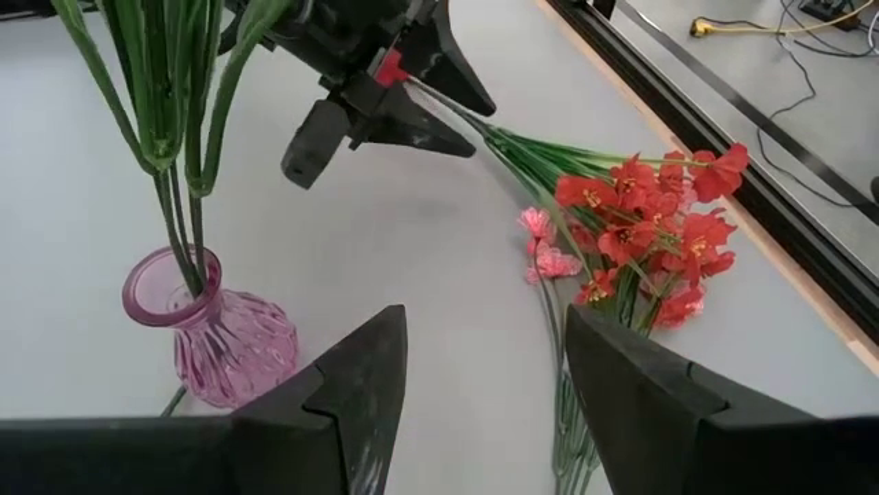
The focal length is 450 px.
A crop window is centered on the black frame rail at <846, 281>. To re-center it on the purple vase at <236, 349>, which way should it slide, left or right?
left

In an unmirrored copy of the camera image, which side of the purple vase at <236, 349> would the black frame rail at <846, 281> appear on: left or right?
right

